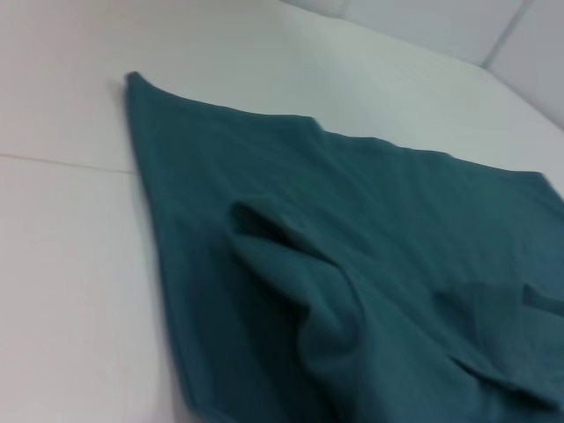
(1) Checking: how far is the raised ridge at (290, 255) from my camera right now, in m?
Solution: 0.302
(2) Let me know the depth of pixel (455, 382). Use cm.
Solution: 31.0
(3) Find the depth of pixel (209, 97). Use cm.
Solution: 49.8
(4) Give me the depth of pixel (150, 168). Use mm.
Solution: 363
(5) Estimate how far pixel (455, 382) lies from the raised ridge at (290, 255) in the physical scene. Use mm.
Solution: 120
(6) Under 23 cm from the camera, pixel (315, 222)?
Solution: No.
